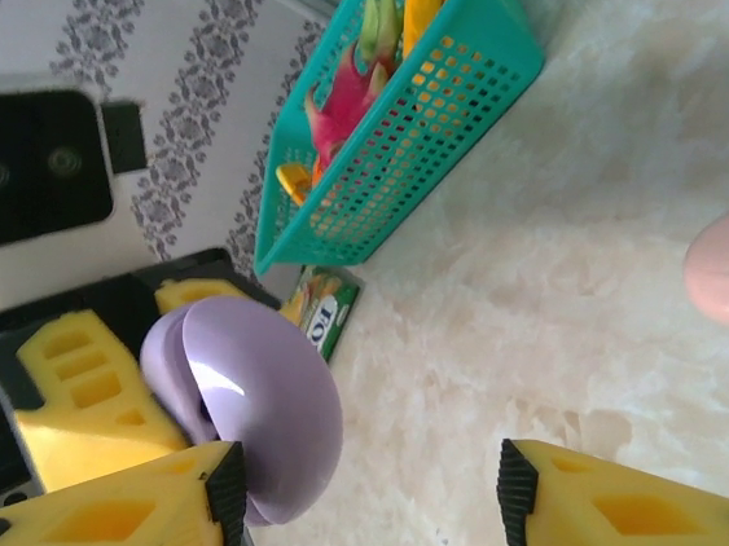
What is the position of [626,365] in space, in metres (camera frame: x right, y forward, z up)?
(0.129, 0.247, -0.046)

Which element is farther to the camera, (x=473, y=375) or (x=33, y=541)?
(x=473, y=375)

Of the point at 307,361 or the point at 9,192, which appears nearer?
the point at 307,361

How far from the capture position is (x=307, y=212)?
43.4 cm

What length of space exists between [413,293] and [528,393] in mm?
165

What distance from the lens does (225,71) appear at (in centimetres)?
70.4

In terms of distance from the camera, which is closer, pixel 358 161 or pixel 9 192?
pixel 9 192

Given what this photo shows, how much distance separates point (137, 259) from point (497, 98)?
0.31m

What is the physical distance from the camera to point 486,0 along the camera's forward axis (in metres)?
0.32

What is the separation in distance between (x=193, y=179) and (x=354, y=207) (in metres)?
0.34

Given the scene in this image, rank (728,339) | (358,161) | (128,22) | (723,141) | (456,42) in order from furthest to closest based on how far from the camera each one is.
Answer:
(128,22), (358,161), (456,42), (723,141), (728,339)

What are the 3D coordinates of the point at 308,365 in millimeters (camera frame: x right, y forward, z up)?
(-11, 101, -18)

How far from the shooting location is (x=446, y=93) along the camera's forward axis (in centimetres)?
37.0

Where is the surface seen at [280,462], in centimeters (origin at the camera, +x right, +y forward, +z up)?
(-1.5, 9.4, -3.5)

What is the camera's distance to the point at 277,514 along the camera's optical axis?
0.10m

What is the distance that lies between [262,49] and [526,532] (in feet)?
2.47

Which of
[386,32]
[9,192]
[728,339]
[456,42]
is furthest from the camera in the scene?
[386,32]

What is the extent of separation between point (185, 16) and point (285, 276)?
37.6 centimetres

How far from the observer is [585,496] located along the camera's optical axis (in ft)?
0.22

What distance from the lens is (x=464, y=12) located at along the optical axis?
0.32 meters

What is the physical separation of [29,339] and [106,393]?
3.2 cm

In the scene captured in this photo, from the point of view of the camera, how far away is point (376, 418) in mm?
432

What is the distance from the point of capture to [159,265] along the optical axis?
0.551ft
